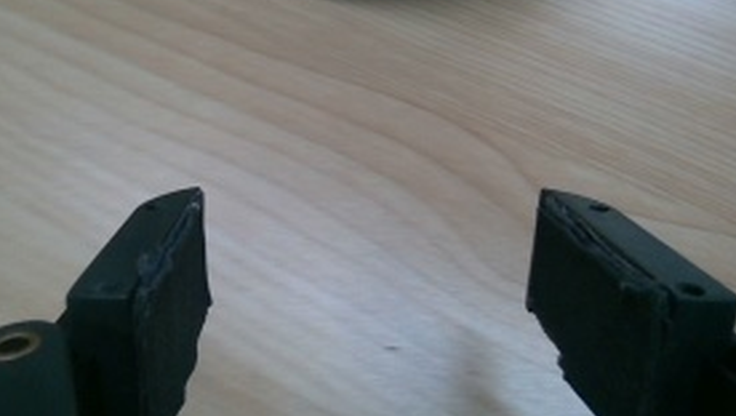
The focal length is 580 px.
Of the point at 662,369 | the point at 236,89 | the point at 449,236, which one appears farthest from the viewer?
the point at 236,89

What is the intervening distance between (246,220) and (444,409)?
68mm

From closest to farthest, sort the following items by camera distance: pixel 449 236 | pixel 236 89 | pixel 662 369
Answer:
pixel 662 369
pixel 449 236
pixel 236 89

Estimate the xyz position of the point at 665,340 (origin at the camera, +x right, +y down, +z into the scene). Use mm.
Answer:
(35, 15, 71)

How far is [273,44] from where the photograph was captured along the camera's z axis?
18.3 cm

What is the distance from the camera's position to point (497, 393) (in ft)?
0.441

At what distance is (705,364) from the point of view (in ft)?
0.236

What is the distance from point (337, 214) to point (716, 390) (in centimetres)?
9.8

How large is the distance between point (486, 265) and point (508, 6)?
0.091 m

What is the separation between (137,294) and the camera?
2.60 inches

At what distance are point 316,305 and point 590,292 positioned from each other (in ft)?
0.244

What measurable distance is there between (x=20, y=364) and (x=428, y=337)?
0.096 metres

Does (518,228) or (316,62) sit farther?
(316,62)

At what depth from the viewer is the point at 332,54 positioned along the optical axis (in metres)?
0.180

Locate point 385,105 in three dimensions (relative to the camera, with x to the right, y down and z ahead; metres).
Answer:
(0.005, -0.030, 0.172)

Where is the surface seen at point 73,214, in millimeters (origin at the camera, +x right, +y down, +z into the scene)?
(-81, 2, 153)

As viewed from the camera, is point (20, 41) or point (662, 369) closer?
point (662, 369)

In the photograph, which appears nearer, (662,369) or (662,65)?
(662,369)

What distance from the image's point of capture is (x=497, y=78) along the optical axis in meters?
0.177

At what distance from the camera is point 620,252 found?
8.1cm

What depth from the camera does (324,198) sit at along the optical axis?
0.157 metres

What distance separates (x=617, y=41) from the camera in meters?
0.184

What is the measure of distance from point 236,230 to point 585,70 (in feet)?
0.373
